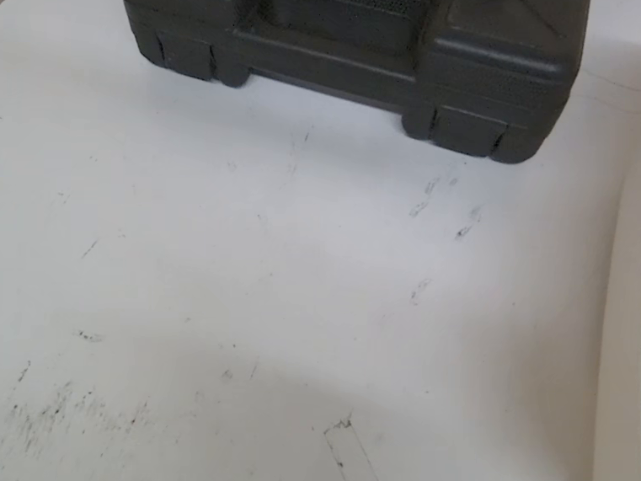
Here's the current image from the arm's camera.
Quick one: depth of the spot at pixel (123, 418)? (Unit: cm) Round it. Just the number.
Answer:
23
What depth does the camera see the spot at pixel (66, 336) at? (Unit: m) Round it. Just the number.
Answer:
0.24
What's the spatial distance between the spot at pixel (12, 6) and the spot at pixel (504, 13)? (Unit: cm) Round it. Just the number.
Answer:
30
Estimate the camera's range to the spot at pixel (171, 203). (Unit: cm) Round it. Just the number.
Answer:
29
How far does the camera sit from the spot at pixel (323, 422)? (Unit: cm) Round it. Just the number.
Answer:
23
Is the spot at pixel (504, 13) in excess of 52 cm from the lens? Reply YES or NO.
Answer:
NO
